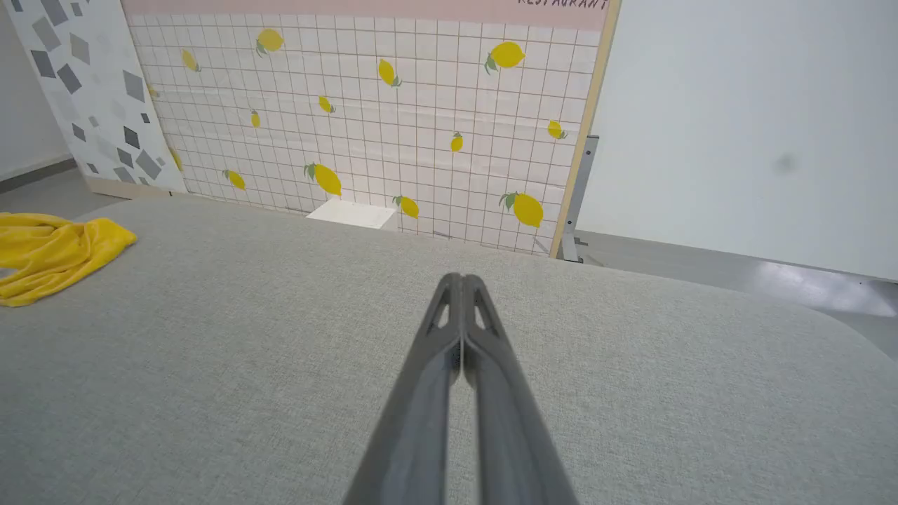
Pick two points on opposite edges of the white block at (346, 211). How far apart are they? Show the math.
True size ≈ 23.7 cm
Edges: (318, 207), (397, 220)
Size in pixels = sqrt((397 - 318)^2 + (220 - 207)^2) = 80 px
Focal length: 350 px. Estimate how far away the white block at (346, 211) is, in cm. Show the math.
Distance = focal length * true size / size in pixels = 350 * 23.7 / 80 = 103.7 cm
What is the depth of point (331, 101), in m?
0.902
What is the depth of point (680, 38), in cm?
80.2
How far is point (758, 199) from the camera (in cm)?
93.9
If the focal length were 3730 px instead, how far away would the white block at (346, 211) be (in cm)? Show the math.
Distance = focal length * true size / size in pixels = 3730 * 23.7 / 80 = 1105.0 cm
